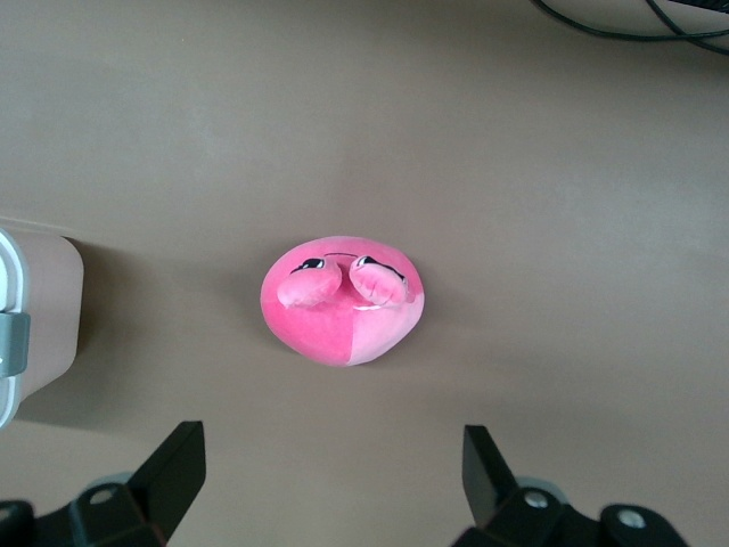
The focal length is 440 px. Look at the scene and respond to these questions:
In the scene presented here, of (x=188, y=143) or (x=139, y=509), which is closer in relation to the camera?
(x=139, y=509)

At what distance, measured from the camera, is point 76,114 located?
0.554m

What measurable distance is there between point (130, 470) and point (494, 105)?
2.273 feet

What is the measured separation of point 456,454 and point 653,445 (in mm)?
270

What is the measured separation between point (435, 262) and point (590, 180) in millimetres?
222

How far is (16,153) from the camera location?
0.560m

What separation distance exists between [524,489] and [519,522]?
0.017m

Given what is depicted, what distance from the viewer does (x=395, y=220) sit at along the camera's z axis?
565 mm

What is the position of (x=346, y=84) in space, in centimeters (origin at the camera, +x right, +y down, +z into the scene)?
(-2.6, -23.6, 54.6)

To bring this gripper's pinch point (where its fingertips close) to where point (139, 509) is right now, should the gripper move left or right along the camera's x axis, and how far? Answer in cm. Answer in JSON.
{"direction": "left", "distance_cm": 4.7}

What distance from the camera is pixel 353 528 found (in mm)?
617

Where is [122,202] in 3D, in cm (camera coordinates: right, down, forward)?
(-31.7, -9.5, 56.7)

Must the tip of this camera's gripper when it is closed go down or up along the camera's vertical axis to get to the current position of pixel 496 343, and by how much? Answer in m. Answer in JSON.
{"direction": "down", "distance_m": 0.031}

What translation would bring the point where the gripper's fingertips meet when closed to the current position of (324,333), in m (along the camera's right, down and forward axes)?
(-0.032, -0.002, 0.277)

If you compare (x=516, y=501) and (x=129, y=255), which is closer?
(x=516, y=501)

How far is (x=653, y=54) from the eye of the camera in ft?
1.764

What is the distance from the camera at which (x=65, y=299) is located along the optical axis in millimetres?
527

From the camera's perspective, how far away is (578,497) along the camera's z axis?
0.607m

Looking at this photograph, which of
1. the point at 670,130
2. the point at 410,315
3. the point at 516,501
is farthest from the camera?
the point at 670,130

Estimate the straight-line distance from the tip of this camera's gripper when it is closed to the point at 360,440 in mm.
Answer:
468

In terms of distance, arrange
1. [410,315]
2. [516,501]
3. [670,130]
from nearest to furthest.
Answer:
[516,501] < [410,315] < [670,130]

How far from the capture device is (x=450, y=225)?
1.854 feet

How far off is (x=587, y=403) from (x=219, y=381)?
19.61 inches

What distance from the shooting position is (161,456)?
12.3 centimetres

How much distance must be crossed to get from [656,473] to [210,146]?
74.2 cm

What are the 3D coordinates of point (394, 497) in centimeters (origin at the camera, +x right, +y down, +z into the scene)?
(3.8, 30.9, 61.1)
